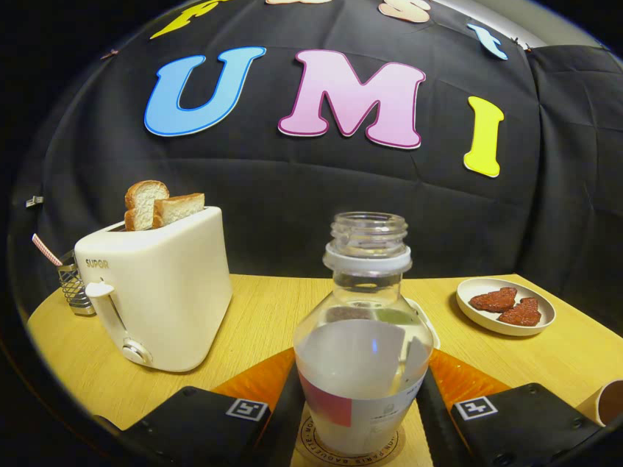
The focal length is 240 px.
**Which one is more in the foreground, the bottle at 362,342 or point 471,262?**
the bottle at 362,342

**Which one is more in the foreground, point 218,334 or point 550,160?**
point 218,334

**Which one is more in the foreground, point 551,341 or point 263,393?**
point 263,393

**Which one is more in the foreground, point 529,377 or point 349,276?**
point 349,276

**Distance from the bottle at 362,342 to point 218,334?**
10 inches

